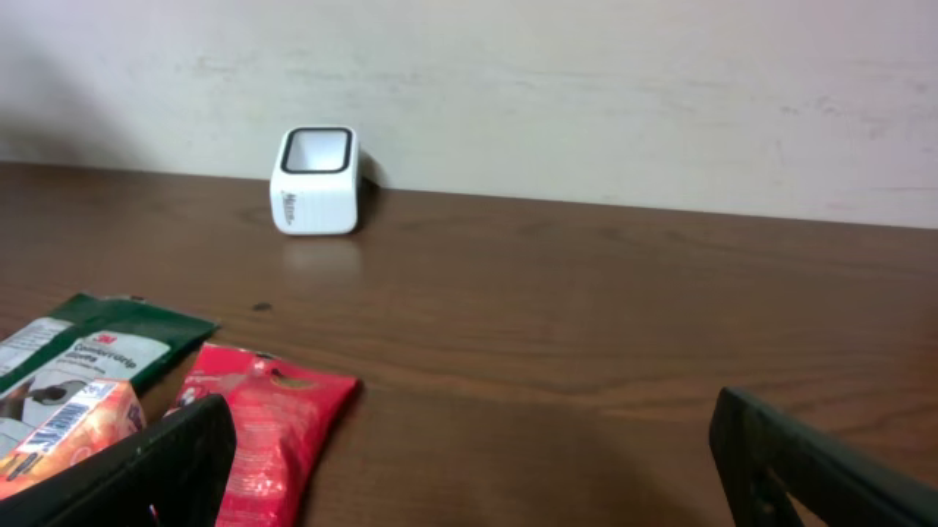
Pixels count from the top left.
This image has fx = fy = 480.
To line the gripper up with the small orange box @ (98, 417), it needs to move 18.5 centimeters left.
The Euclidean distance from the gripper fingertips to the green package @ (103, 337) is 35.2 centimeters.
Counting only the direction the gripper points, the small orange box @ (98, 417) is ahead of the jaw tips by 11.0 centimeters.
